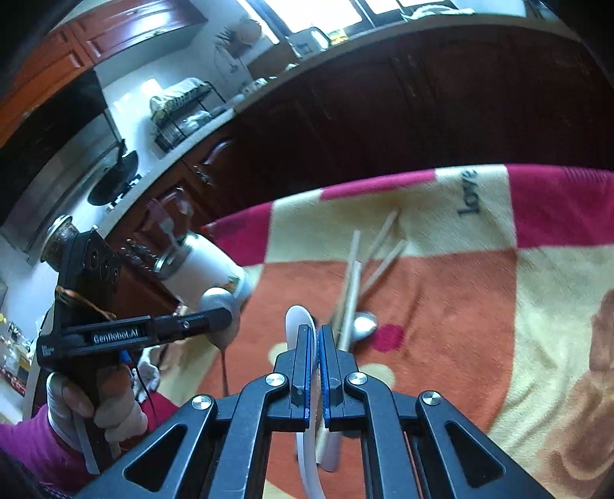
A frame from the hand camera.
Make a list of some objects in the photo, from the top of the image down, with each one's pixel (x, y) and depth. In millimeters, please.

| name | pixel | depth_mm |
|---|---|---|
| black dish rack | [169, 134] | 1078 |
| fork | [165, 223] | 323 |
| wooden chopstick | [384, 231] | 251 |
| wooden chopstick | [399, 248] | 245 |
| white cup | [205, 266] | 294 |
| wooden chopstick | [335, 321] | 218 |
| metal spoon | [365, 323] | 212 |
| wooden chopstick | [346, 332] | 205 |

